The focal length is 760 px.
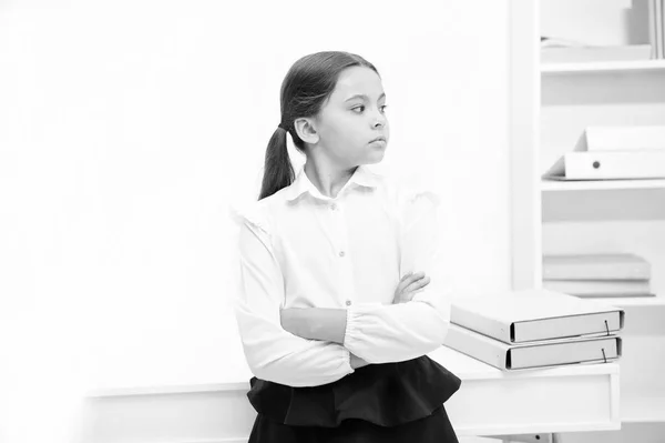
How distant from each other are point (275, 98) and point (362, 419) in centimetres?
113

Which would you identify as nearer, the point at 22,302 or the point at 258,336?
the point at 258,336

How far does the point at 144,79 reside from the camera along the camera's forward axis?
2154 mm

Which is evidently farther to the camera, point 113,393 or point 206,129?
point 206,129

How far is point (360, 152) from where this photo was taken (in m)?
1.35

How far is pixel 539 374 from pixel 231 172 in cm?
106

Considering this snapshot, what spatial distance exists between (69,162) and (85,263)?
290mm

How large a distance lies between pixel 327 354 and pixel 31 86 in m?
1.34

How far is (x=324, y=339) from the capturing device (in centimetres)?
132

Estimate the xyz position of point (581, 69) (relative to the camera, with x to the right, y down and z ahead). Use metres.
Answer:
(0.68, -0.42, 2.10)

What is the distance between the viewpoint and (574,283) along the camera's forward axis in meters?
2.19

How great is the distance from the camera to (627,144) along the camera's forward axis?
209 centimetres

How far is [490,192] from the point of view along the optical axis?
227cm

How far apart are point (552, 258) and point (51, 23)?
1.59 meters

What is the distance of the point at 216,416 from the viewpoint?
1533mm

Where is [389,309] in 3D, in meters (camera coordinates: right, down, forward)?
(0.10, 0.15, 1.30)

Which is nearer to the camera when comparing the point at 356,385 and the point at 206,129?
the point at 356,385

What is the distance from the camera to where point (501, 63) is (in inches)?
87.7

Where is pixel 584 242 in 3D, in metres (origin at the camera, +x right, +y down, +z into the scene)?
(0.80, 0.07, 2.42)

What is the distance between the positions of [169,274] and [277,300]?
92 cm

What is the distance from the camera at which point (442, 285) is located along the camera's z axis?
4.53 feet
